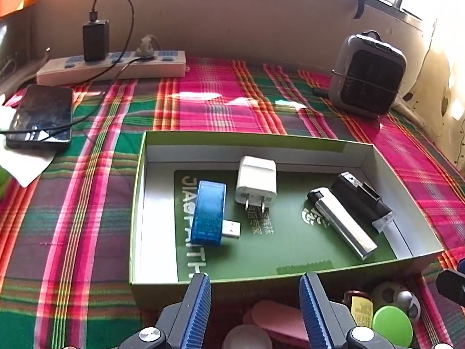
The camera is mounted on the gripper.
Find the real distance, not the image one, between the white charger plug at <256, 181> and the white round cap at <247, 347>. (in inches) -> The distance is about 5.2in.
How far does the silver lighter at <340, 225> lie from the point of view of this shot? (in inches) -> 9.1in from the camera.
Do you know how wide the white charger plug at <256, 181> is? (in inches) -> 1.3in
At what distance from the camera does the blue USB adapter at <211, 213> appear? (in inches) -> The depth is 7.9in.
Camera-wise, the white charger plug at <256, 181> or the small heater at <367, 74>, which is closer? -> Should be the white charger plug.
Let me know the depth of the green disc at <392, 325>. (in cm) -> I'd say 15.2cm.
